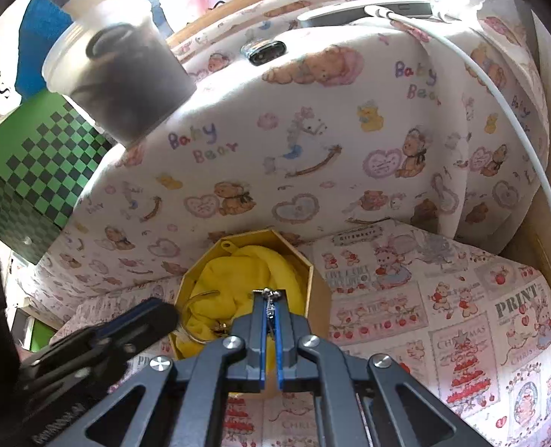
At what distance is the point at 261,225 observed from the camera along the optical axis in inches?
7.42

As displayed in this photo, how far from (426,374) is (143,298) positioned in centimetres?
31.1

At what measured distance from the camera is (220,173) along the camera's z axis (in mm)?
142

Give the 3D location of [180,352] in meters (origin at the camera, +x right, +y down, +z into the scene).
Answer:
(-0.071, 0.096, 0.144)

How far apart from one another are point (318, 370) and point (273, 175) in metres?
0.12

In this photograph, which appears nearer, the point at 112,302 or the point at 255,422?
the point at 255,422

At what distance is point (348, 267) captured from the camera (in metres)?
0.17

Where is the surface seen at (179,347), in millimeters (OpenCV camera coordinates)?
(-70, 91, 142)

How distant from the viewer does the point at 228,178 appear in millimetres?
147

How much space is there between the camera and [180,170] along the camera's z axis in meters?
0.14

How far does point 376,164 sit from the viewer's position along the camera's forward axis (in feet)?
0.45

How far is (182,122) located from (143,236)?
12.7 centimetres

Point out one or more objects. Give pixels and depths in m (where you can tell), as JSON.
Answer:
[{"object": "white cable", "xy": [528, 144]}, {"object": "green checkered box", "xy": [36, 171]}, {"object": "bear-print ledge", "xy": [308, 152], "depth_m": 0.129}, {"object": "thin silver chain", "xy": [269, 307]}, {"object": "plastic cup", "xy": [119, 84], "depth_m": 0.105}]

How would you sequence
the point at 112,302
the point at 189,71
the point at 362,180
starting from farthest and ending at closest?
the point at 112,302 → the point at 189,71 → the point at 362,180

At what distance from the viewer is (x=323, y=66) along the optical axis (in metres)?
0.09

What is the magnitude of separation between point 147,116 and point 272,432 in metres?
0.23

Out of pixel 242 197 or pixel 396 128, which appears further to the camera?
pixel 242 197

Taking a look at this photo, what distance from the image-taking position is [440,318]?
122 mm
